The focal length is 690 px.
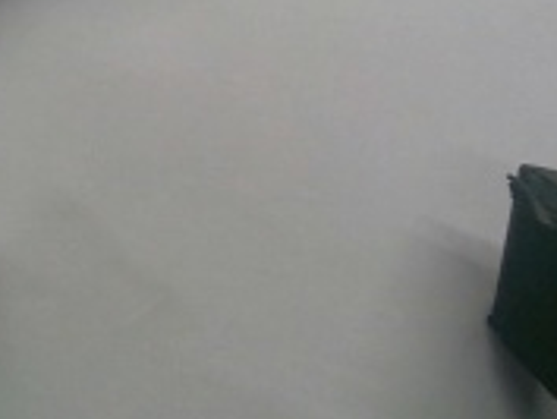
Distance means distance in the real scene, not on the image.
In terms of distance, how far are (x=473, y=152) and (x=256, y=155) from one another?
36mm

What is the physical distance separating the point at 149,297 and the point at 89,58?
0.152 ft

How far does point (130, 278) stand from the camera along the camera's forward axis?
0.336 ft

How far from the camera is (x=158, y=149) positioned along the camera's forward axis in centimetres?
11.2

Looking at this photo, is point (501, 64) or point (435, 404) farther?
point (501, 64)

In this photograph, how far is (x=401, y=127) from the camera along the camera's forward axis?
119 mm

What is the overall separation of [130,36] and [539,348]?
82 millimetres

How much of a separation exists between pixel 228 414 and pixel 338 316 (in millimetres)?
21

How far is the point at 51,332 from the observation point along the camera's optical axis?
0.10 m

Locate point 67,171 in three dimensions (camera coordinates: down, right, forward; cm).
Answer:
(-0.6, -3.5, 10.9)

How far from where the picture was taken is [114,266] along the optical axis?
10.3 centimetres

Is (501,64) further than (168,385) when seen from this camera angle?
Yes

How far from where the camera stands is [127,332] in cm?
9.9

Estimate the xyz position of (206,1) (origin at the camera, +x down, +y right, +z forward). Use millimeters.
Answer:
(-39, -14, 127)

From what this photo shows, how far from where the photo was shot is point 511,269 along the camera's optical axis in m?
0.09

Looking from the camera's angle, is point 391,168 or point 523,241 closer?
point 523,241

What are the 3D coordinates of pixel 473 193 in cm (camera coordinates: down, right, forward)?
(-0.3, 3.0, 11.5)

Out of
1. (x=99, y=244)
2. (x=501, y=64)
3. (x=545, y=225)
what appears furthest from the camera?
(x=501, y=64)

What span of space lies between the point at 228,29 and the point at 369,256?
1.92 inches

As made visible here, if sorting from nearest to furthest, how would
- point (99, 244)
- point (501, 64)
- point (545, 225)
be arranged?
point (545, 225) < point (99, 244) < point (501, 64)

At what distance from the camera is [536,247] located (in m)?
0.09

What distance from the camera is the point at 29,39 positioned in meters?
0.12
